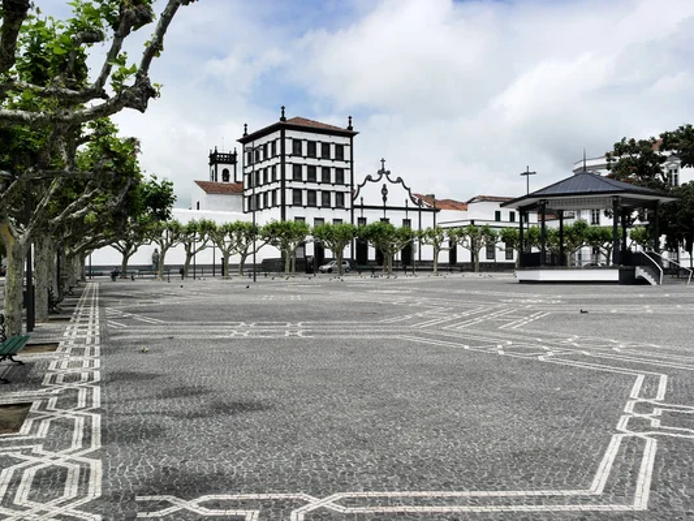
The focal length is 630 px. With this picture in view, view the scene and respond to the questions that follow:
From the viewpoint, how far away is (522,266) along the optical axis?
40277 millimetres

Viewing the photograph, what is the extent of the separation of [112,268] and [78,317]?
50183 millimetres

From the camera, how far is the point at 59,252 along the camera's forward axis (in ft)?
90.9

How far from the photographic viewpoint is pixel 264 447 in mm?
5664

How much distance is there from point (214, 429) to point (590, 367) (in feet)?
20.1

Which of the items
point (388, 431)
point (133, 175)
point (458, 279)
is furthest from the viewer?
point (458, 279)

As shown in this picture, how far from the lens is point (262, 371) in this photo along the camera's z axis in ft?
31.2

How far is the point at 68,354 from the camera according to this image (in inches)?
444

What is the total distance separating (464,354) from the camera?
1123 cm

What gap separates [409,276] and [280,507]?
54.0 meters

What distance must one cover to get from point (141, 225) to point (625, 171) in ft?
115

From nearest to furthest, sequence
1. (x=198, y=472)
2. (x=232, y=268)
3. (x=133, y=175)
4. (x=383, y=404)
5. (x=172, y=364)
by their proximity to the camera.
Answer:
1. (x=198, y=472)
2. (x=383, y=404)
3. (x=172, y=364)
4. (x=133, y=175)
5. (x=232, y=268)

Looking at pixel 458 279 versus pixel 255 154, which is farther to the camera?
pixel 255 154

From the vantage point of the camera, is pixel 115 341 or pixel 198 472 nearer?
pixel 198 472

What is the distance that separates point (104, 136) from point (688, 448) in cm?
1612

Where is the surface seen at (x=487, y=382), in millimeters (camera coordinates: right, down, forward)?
(1919, 1662, 8673)

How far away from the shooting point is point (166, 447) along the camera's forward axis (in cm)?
566

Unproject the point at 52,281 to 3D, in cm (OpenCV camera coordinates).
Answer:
(-1145, 84, 2431)

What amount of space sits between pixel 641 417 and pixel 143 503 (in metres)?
5.10

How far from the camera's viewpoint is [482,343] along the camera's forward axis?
12.7 m

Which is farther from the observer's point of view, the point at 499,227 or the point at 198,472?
the point at 499,227

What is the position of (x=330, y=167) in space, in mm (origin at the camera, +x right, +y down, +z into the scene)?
(-1963, -10754, 72911)

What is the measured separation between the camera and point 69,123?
6.55 meters
